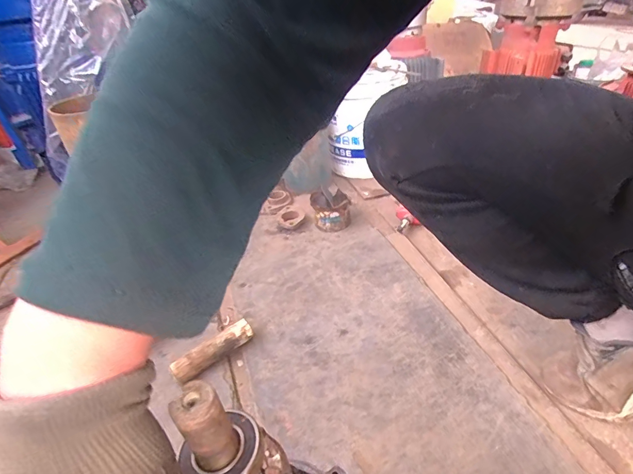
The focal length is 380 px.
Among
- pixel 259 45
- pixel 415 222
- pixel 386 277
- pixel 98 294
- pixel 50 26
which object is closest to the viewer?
pixel 98 294

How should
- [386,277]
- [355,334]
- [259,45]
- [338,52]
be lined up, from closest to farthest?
[259,45], [338,52], [355,334], [386,277]

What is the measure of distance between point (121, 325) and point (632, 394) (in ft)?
2.101

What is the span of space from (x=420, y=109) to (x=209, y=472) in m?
0.430

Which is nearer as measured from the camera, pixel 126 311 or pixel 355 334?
pixel 126 311

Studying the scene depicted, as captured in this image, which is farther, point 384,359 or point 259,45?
point 384,359

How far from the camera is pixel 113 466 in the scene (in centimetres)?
16.9

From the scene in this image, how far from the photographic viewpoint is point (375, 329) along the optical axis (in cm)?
70.9

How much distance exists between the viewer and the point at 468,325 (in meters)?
0.697

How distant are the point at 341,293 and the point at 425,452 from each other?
1.136 ft

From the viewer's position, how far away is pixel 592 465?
18.74 inches

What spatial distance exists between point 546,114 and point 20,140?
1.395m

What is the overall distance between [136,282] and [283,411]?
491 millimetres

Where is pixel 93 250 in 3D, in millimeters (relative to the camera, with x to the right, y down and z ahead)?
(-101, 6, 183)

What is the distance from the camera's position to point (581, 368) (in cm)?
53.2

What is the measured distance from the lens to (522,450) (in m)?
0.501

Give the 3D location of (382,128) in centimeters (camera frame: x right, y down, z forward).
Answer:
(8.9, -14.3, 49.0)

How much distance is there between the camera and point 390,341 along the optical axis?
681 millimetres

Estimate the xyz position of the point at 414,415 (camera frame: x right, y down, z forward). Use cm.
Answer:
(15.2, 27.4, 56.8)

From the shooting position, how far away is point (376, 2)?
9.27 inches

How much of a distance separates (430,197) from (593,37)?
1419 mm

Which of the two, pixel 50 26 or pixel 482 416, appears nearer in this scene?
pixel 482 416

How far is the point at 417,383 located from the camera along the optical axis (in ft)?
1.997
